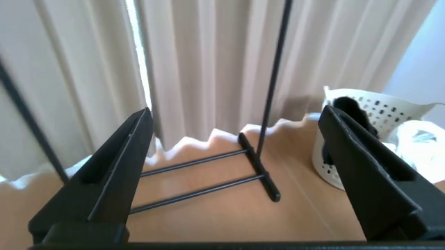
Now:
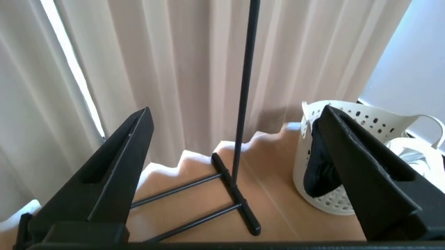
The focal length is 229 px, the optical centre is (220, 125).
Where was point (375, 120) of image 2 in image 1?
[394, 109]
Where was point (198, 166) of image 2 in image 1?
[226, 143]
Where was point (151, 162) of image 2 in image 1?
[185, 136]
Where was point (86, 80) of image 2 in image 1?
[148, 52]
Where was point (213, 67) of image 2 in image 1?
[248, 51]
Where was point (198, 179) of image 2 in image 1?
[226, 153]
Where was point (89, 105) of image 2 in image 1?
[146, 75]
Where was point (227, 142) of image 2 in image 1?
[252, 125]
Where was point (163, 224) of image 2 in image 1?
[195, 185]
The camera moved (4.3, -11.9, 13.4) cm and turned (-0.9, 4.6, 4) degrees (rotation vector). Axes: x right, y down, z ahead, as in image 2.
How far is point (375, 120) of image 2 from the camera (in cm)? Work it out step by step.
In image 1: (394, 109)
Lens distortion: small
With the camera's turn undone = (394, 109) rotated by (0.9, -4.6, -4) degrees = (365, 96)
Shift in y = 96 − 120 = -24 px
Pixels from centre = 96 − 125 = -29 px
Depth = (focal length × move down − pixels from centre × move ahead) ÷ shift = (229 × (-11.9) − (-29) × 13.4) ÷ (-24) = (-2725.1 − (-388.6)) ÷ (-24) = -2336.5 ÷ (-24) = 97.4 cm
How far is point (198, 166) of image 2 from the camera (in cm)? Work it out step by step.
In image 1: (226, 143)
Lens distortion: small
With the camera's turn undone = (226, 143) rotated by (0.9, -4.6, -4) degrees = (209, 140)
Shift in y = 140 − 166 = -26 px
Pixels from centre = 140 − 125 = 15 px
Depth = (focal length × move down − pixels from centre × move ahead) ÷ shift = (229 × (-11.9) − 15 × 13.4) ÷ (-26) = (-2725.1 − 201) ÷ (-26) = -2926.1 ÷ (-26) = 112.5 cm
